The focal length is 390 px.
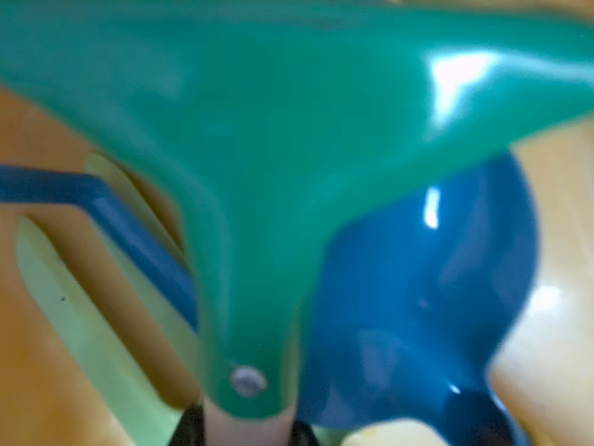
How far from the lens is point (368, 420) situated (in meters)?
0.110

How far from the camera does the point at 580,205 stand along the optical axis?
3.73 inches

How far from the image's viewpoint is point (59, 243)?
0.106 metres

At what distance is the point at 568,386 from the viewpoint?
4.08 inches

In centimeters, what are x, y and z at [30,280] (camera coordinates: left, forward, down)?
(7.9, 10.6, 1.6)

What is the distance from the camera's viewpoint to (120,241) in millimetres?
102

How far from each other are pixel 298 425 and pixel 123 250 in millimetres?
61

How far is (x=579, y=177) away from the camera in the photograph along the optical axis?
9.4cm

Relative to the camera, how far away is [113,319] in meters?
0.111

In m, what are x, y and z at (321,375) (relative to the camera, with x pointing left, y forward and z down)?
(-0.006, 0.108, 0.038)

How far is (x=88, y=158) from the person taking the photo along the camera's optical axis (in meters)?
0.103

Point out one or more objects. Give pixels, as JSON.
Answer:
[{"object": "hand rake", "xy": [271, 99]}]
